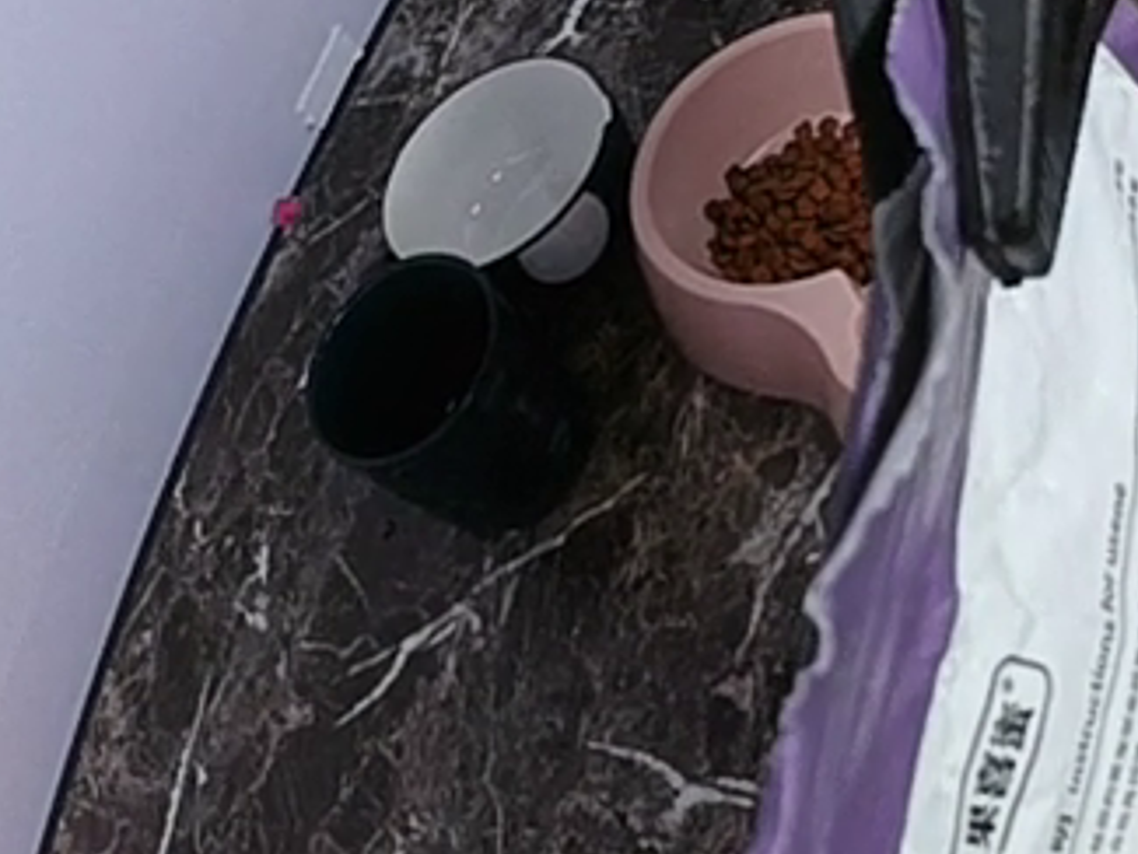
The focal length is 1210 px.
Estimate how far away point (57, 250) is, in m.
0.54
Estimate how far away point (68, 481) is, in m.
0.55
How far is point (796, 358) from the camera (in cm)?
42.8
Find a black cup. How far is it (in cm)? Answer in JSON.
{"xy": [477, 432], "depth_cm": 42.1}
